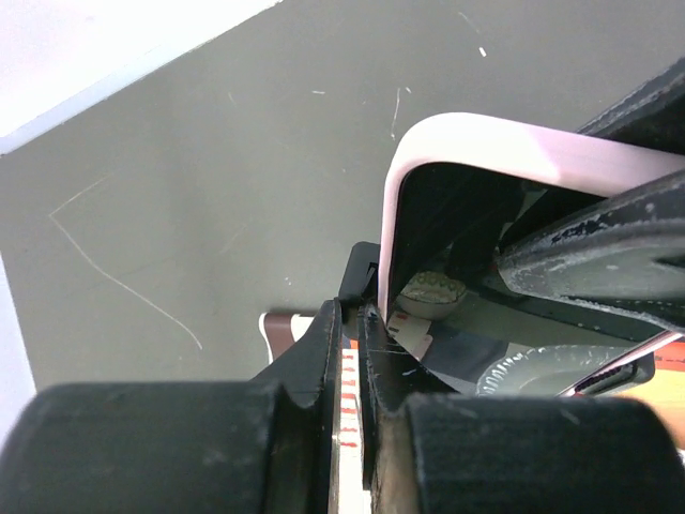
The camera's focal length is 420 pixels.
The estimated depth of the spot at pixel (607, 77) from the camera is 297 mm.
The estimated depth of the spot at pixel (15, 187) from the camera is 477 mm.
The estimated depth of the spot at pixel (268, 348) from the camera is 383 mm.
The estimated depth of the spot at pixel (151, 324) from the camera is 423 mm.
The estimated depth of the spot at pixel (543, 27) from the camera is 309 mm.
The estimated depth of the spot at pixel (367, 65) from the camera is 350 mm.
